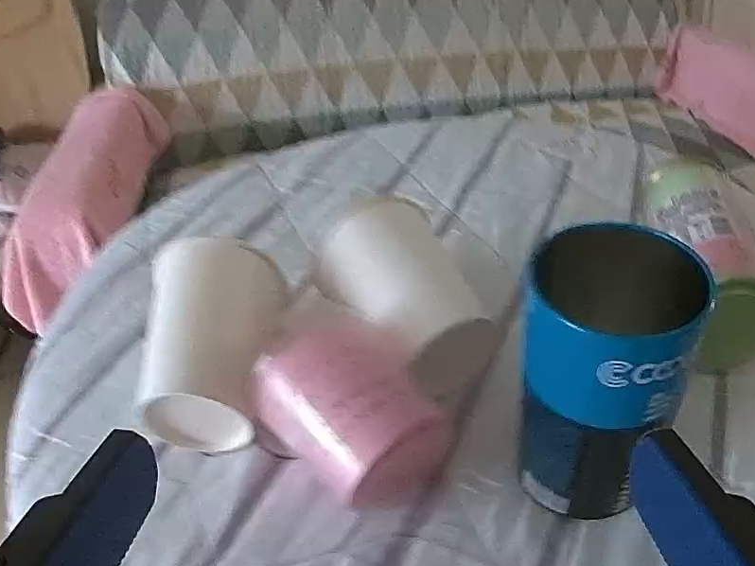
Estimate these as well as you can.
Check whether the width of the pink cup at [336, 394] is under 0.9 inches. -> no
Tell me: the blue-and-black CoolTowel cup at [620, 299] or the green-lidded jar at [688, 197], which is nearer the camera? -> the blue-and-black CoolTowel cup
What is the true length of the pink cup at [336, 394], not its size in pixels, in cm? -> 8.4 centimeters
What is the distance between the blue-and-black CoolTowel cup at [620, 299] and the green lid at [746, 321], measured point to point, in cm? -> 10.6 centimeters
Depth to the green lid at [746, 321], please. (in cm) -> 25.3 centimeters
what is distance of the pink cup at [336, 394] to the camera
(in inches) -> 8.6 inches
